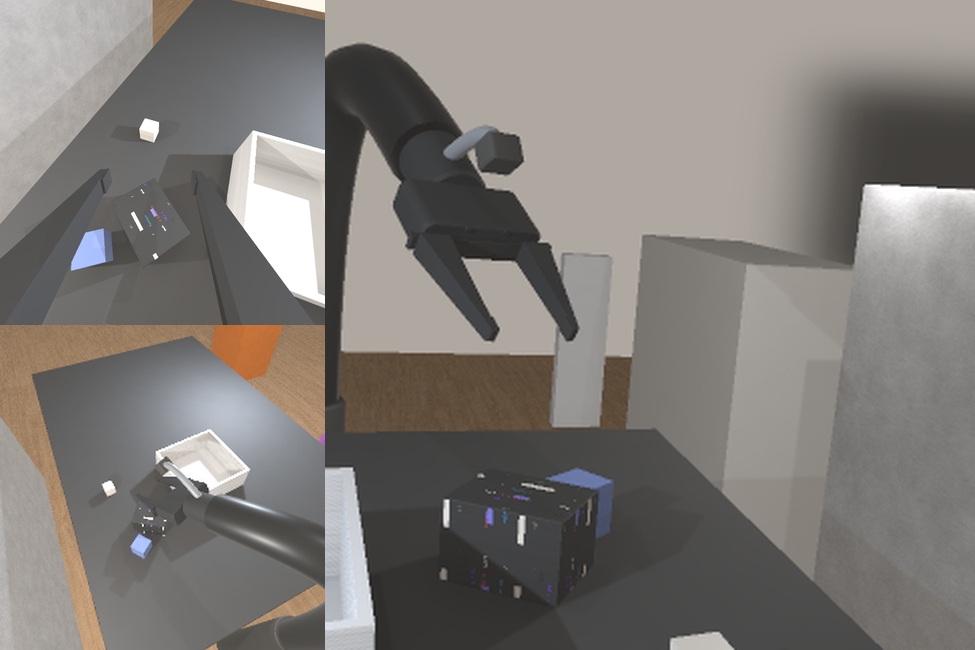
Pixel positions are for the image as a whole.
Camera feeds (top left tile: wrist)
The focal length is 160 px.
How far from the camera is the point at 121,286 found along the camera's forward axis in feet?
0.825

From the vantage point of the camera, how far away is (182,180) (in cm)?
34.0

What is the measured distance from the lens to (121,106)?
43.3 cm

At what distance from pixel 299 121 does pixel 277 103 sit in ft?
0.248

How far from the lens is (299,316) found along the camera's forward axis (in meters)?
0.049

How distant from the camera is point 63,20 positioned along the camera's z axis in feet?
1.731

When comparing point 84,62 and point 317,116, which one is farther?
point 84,62

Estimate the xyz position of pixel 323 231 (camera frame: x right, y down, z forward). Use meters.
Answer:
(0.292, 0.126, 0.300)

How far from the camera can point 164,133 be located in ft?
1.302

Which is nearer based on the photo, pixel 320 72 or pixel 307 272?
pixel 307 272

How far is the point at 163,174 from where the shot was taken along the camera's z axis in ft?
1.132

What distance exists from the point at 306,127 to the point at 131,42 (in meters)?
0.929

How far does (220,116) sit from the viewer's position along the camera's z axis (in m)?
0.432

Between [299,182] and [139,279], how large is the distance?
36.1 centimetres

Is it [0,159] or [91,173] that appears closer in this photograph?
[91,173]

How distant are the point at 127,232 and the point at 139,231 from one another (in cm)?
1.6

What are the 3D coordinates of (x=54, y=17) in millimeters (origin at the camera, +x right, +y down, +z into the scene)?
(-327, -441, 500)
